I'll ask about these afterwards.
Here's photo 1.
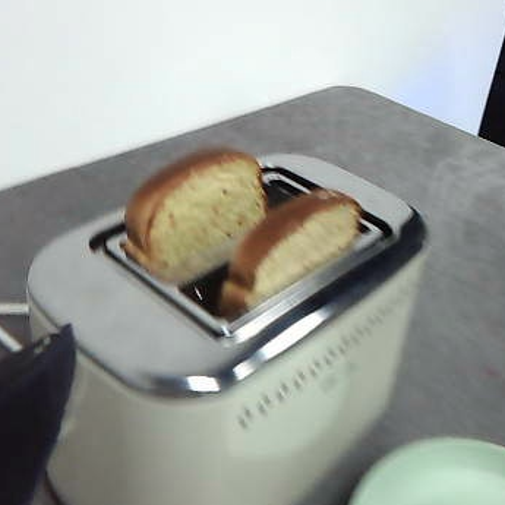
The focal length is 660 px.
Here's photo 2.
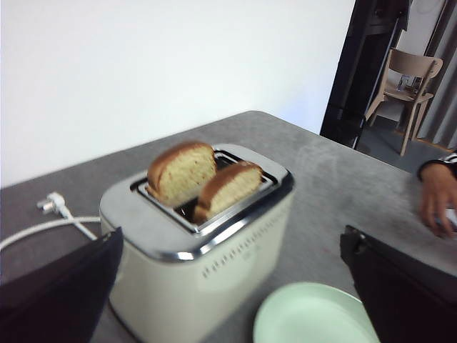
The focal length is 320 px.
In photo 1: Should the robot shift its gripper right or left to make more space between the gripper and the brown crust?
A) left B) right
B

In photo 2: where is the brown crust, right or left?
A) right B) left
B

